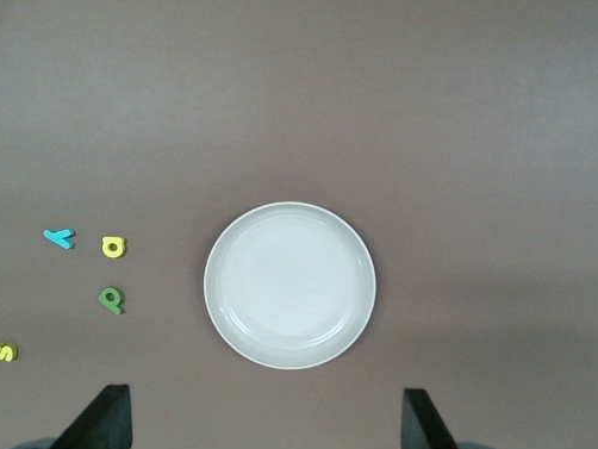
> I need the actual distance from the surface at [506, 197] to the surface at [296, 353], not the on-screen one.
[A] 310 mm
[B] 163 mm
[A]
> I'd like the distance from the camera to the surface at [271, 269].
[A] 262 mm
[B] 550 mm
[B]
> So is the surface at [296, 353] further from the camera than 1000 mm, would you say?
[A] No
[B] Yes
[A]
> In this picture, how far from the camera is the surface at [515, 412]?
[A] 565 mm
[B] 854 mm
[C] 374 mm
[A]
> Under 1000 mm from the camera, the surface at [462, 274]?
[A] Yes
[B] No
[A]
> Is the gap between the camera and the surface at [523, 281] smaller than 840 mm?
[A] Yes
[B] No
[A]
